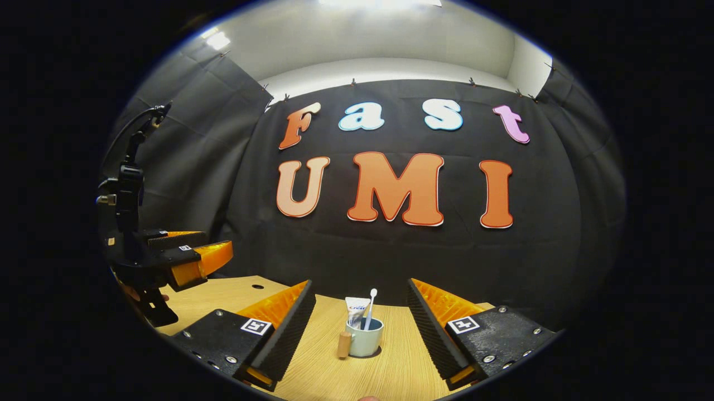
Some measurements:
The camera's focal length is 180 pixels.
Operator: Please tell me the depth of the point at (319, 231) as seen from the camera. (in cm) Leave out the unit.
Robot: 72.6
Operator: Please tell me the depth of the point at (335, 226) as seen from the camera. (in cm) Leave out the unit.
Robot: 70.8
Operator: Please tell me the depth of the point at (375, 103) as seen from the camera. (in cm) Leave out the unit.
Robot: 79.8
Operator: Please tell me the depth of the point at (466, 140) as seen from the camera. (in cm) Leave out the unit.
Robot: 61.9
Operator: Please tell me the depth of the point at (250, 237) as seen from the camera. (in cm) Leave out the unit.
Robot: 80.7
